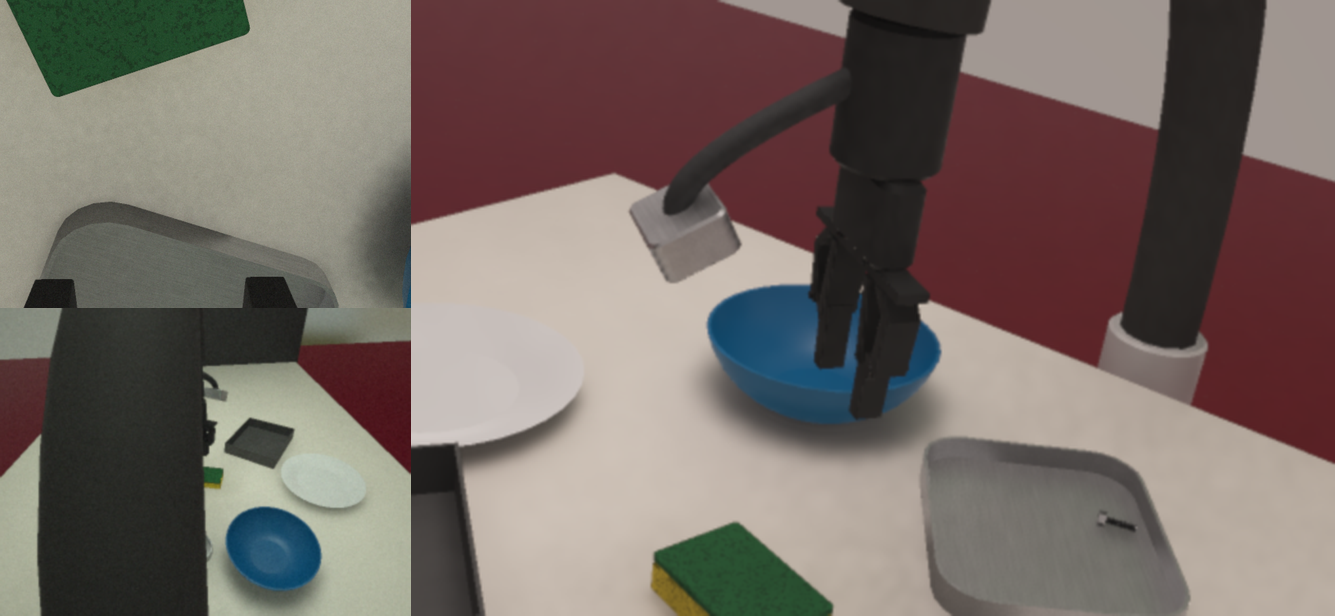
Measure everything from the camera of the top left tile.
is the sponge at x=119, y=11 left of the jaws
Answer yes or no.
Yes

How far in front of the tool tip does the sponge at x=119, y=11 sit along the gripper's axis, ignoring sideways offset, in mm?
Looks like 112 mm.

